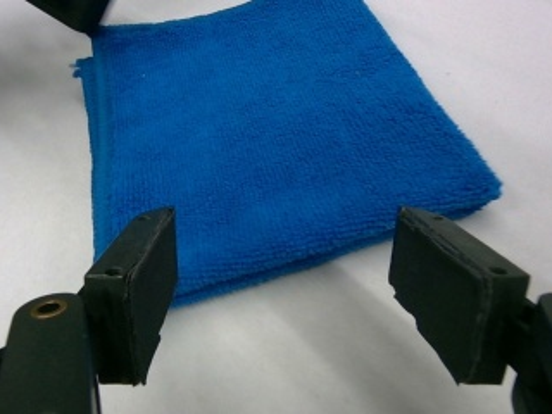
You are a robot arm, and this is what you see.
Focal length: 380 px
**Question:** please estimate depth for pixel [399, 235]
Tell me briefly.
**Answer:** About 0.093 m.

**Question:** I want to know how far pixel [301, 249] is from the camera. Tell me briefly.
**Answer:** Maybe 0.138 m.

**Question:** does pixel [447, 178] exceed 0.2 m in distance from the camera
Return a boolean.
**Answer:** False

